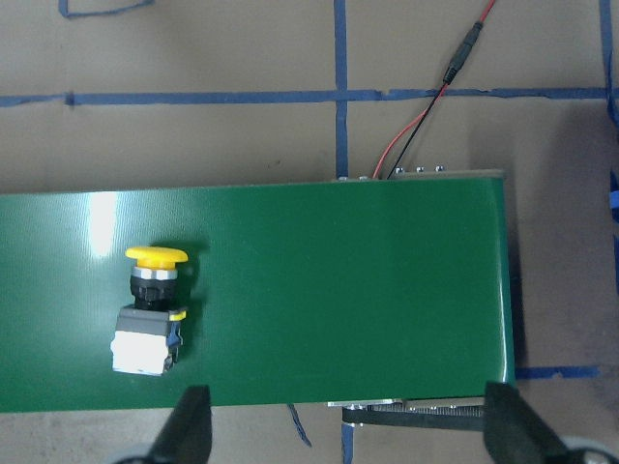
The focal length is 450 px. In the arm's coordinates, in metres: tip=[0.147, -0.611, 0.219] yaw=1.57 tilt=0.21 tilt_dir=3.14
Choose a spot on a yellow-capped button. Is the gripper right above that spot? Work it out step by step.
Yellow-capped button: at (151, 256)
Where the gripper would land: (330, 342)
Offset right in the picture: about -0.119 m
Offset up in the picture: about 0.061 m
Picture right, in the arm's axes = (cos(yaw), sin(yaw)) = (cos(1.57), sin(1.57)) = (0.001, 1.000)
Picture up, in the arm's axes = (-sin(yaw), cos(yaw)) = (-1.000, 0.001)
Move = offset right * picture right + offset up * picture up = -0.119 * (0.001, 1.000) + 0.061 * (-1.000, 0.001) = (-0.061, -0.119) m
Goal = tip + move = (0.147, -0.611) + (-0.061, -0.119) = (0.086, -0.730) m
Distance to move = sqrt((-0.061)^2 + (-0.119)^2) = 0.134 m
Lined up (within 0.02 m)? 0.134 >= 0.02, so no
